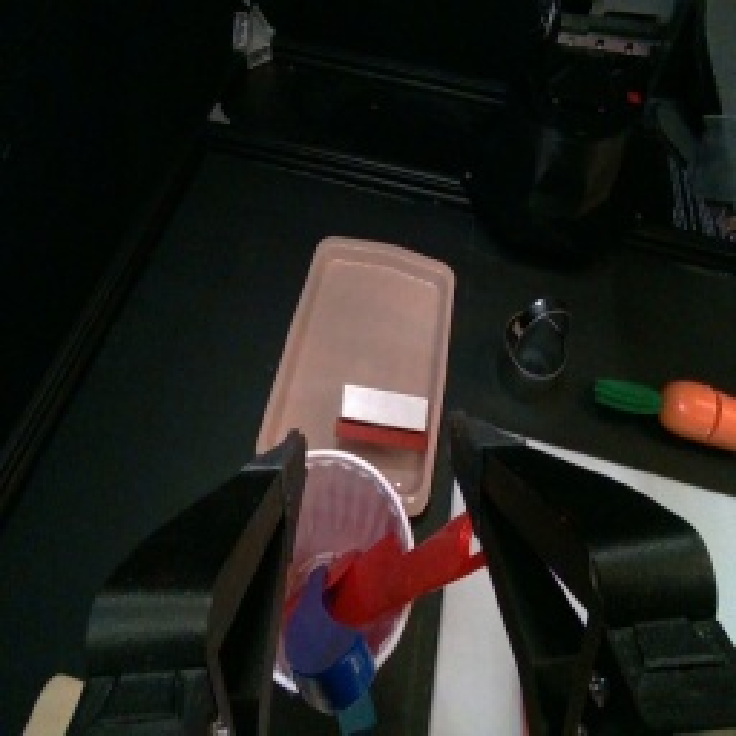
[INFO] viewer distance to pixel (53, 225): 385 mm
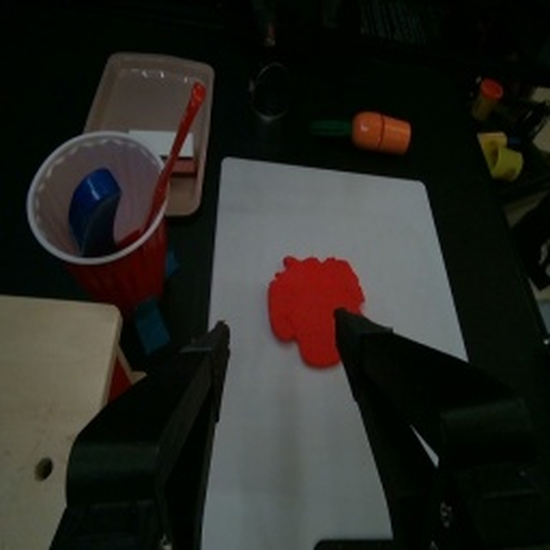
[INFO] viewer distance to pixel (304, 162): 446 mm
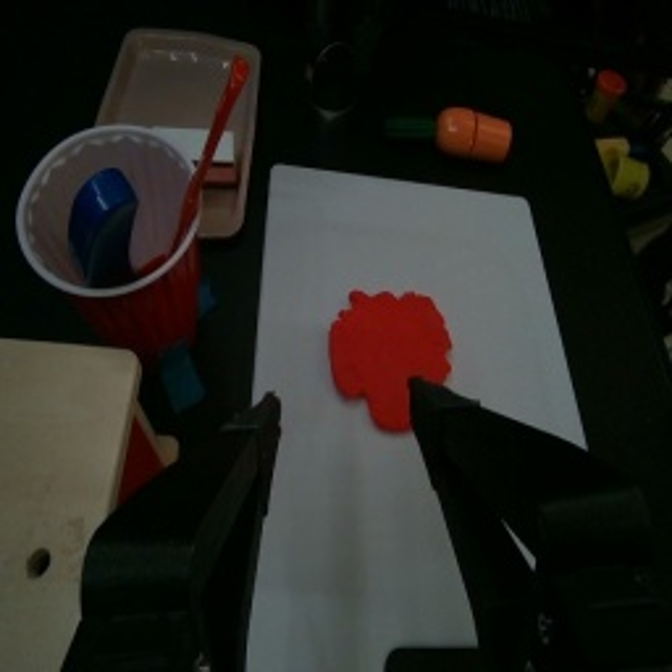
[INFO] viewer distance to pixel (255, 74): 445 mm
